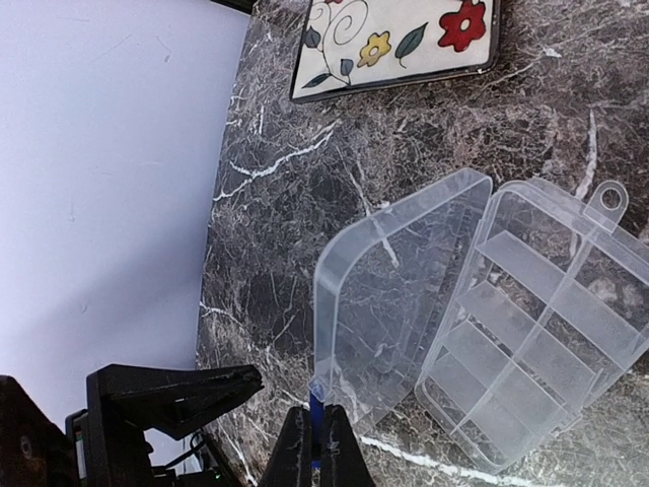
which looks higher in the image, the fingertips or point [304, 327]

point [304, 327]

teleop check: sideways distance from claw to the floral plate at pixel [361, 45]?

35 mm right

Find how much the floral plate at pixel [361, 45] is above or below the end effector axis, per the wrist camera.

125 mm up

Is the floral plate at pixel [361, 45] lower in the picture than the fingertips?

no

